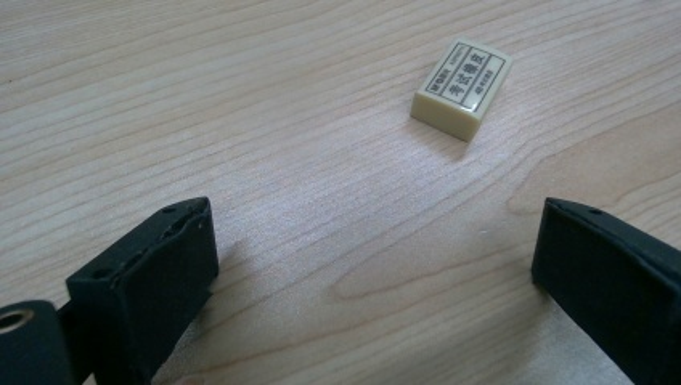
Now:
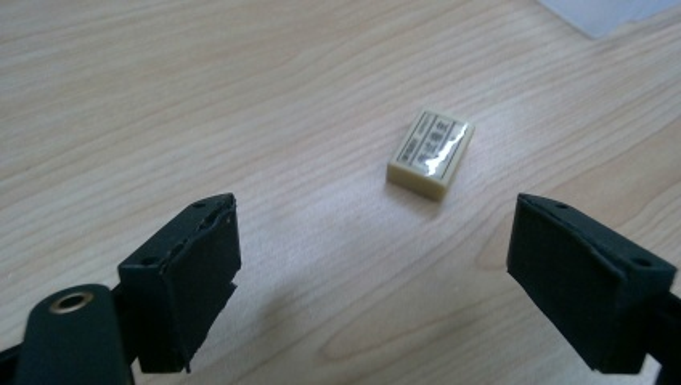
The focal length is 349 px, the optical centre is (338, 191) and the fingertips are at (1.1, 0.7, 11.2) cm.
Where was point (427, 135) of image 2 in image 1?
[460, 66]
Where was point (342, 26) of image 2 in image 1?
out of view
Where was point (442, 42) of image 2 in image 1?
out of view
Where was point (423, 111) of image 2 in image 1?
[456, 42]
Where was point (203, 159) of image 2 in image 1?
[207, 83]
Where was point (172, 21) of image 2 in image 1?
out of view
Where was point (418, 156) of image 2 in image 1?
[449, 86]
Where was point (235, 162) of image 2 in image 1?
[243, 88]
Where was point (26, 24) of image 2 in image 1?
out of view
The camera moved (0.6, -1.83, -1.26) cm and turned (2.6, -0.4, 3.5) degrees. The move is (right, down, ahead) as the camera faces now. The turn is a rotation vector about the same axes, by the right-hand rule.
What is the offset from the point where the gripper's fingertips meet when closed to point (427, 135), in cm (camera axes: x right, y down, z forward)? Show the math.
Same point in image 1: (460, 66)
Lens distortion: small
With the camera's turn undone = (460, 66) rotated by (-2.6, 0.4, -3.5) degrees = (454, 76)
Disparity in y = 76 - 135 = -59 px
Pixels from centre = 76 - 191 = -115 px
Depth = (focal length × move down - pixels from centre × move ahead) / disparity = (349 × (-1.83) - (-115) × (-1.26)) / (-59) = (-638.67 - 144.9) / (-59) = -783.57 / (-59) = 13.3 cm
Right of the camera = (x - centre x) × depth / focal length = (427 - 338) × 13.3 / 349 = 3.4 cm
Down from the camera = (y - centre y) × depth / focal length = (135 - 191) × 13.3 / 349 = -2.1 cm
Offset = (right, down, depth) - fingertips = (3.4, -2.1, 13.3) - (1.1, 0.7, 11.2) = (2.3, -2.8, 2.1) cm
Between the fingers? no
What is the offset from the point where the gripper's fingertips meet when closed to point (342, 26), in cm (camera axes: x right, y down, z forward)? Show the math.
Same point in image 1: out of view, so can't triangulate
Depth by eye ≈ 18.6 cm
Right of the camera = (x - centre x) × depth / focal length = (342 - 338) × 18.6 / 349 = 0.2 cm
Down from the camera = (y - centre y) × depth / focal length = (26 - 191) × 18.6 / 349 = -8.8 cm
Offset = (right, down, depth) - fingertips = (0.2, -8.8, 18.6) - (1.1, 0.7, 11.2) = (-0.9, -9.5, 7.4) cm
Between the fingers? no
